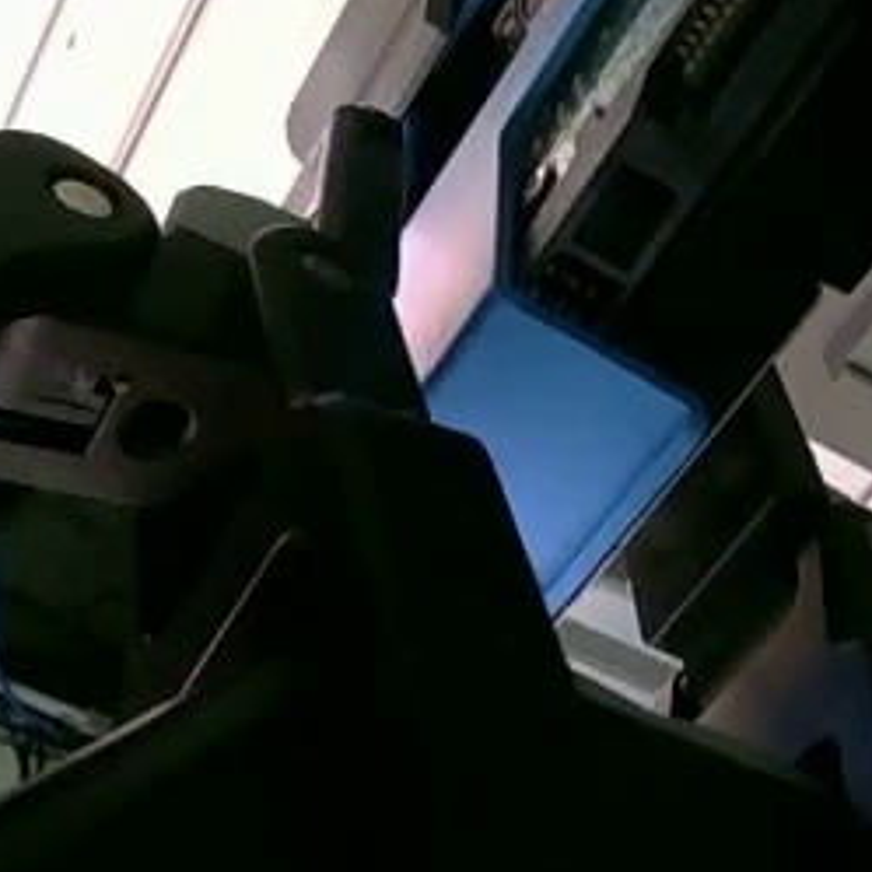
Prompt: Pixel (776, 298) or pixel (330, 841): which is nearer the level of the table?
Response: Pixel (776, 298) is lower.

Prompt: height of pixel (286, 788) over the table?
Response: Its height is 20.5 cm.

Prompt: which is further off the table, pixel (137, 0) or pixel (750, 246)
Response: It's pixel (750, 246).

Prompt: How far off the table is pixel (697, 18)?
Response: It's 15.1 cm up.

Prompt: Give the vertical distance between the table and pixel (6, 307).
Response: It's 17.3 cm up.

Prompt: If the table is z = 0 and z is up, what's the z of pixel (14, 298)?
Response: Its height is 17.2 cm.

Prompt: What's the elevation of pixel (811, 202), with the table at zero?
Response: It's 15.5 cm up.

